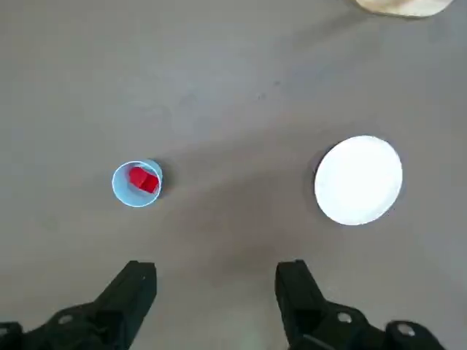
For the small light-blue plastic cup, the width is 7.9 cm.
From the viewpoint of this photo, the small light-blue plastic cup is 47.8 cm away.
